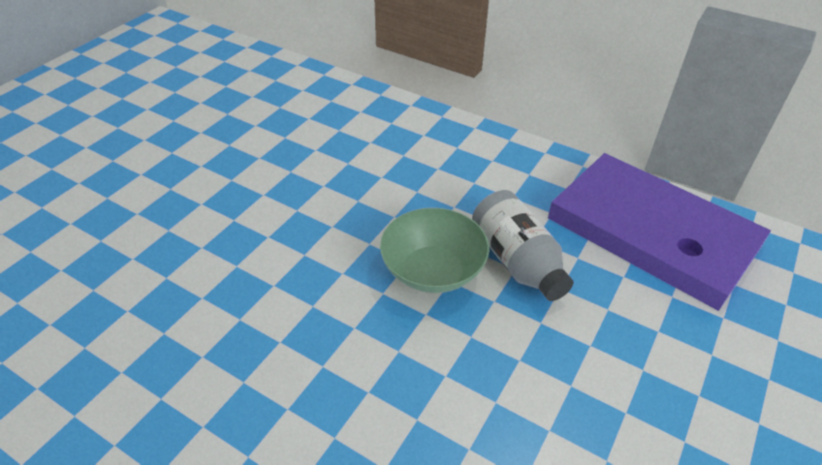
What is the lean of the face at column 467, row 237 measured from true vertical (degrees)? ~34 deg.
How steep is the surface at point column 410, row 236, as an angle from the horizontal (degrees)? ~51 deg.
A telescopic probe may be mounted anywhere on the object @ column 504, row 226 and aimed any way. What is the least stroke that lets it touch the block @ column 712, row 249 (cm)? ~3.7 cm.
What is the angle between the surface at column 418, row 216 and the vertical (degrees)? ~20 deg.
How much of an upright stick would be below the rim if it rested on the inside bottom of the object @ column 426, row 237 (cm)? ~3.4 cm.
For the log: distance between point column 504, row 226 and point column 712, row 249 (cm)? ~21.2 cm.
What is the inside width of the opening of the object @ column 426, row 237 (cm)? ~10.2 cm.
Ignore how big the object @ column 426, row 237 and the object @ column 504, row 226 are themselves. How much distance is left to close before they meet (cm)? ~0.8 cm.
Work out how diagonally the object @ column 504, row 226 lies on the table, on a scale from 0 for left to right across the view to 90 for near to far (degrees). ~64 deg.
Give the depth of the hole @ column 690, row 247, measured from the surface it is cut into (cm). ~1.4 cm.
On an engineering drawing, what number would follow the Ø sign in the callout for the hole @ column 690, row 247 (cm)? ~2.5 cm.
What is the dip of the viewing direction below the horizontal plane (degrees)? ~45 deg.
